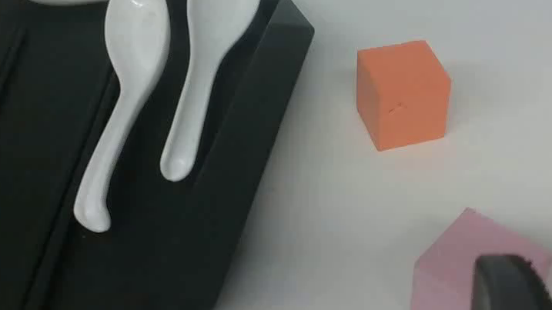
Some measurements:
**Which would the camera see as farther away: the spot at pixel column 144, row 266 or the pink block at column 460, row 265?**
The spot at pixel column 144, row 266

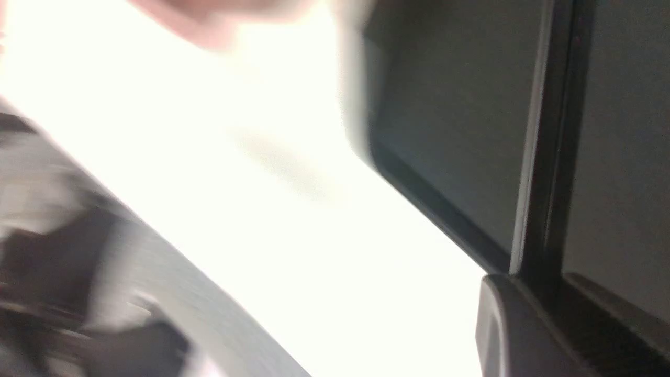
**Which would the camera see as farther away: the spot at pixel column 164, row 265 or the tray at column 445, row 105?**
The spot at pixel column 164, row 265

